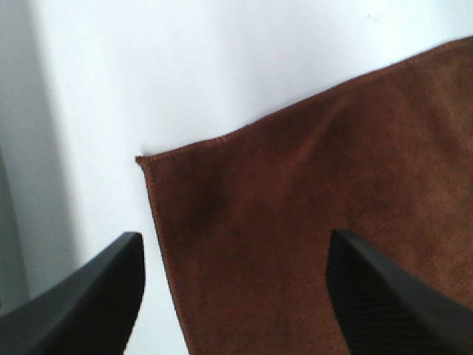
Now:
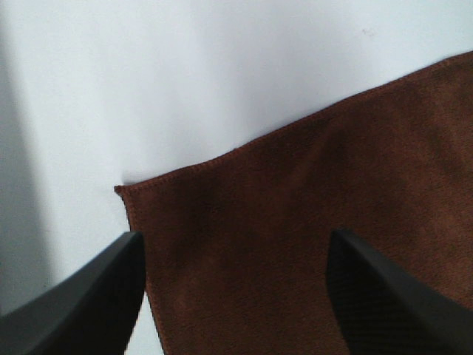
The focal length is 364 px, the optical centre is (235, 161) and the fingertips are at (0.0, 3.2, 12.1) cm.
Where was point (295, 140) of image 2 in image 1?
[303, 117]
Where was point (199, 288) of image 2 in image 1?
[210, 253]
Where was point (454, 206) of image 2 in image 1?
[449, 182]
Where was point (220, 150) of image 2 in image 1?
[232, 126]
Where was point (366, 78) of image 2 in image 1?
[371, 60]
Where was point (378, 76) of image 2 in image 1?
[382, 58]
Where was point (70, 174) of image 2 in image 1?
[94, 145]
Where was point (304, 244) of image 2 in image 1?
[308, 215]
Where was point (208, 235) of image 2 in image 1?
[220, 204]
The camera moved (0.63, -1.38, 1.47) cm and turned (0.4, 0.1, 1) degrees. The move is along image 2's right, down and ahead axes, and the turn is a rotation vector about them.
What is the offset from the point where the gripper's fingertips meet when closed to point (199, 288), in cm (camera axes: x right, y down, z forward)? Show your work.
In image 1: (210, 253)
Lens distortion: small
Corrected for the turn = (210, 253) rotated by (-0.4, -0.1, -1) degrees = (211, 256)
Disparity in y = 256 - 288 = -32 px
Pixels from centre = 256 - 161 = 95 px
Depth = (focal length × move down - pixels from centre × move ahead) / disparity = (364 × (-1.38) - 95 × 1.47) / (-32) = (-502.32 - 139.65) / (-32) = -641.97 / (-32) = 20.1 cm
Right of the camera = (x - centre x) × depth / focal length = (199 - 235) × 20.1 / 364 = -2.0 cm
Down from the camera = (y - centre y) × depth / focal length = (288 - 161) × 20.1 / 364 = 7.0 cm
Offset = (right, down, depth) - fingertips = (-2.0, 7.0, 20.1) - (0.0, 3.2, 12.1) = (-2.0, 3.8, 8.0) cm
Would the fingertips close on that exact spot? no
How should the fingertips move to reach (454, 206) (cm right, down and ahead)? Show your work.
In image 1: (449, 182)
Lens distortion: small
Corrected for the turn = (449, 182) rotated by (-0.4, -0.1, -1) degrees = (449, 181)
Disparity in y = 181 - 206 = -25 px
Pixels from centre = 181 - 161 = 20 px
Depth = (focal length × move down - pixels from centre × move ahead) / disparity = (364 × (-1.38) - 20 × 1.47) / (-25) = (-502.32 - 29.4) / (-25) = -531.72 / (-25) = 21.3 cm
Right of the camera ≈ 12.7 cm
Down from the camera ≈ 2.6 cm
Offset = (right, down, depth) - fingertips = (12.7, 2.6, 21.3) - (0.0, 3.2, 12.1) = (12.7, -0.6, 9.2) cm
Would the fingertips close on that exact spot? no
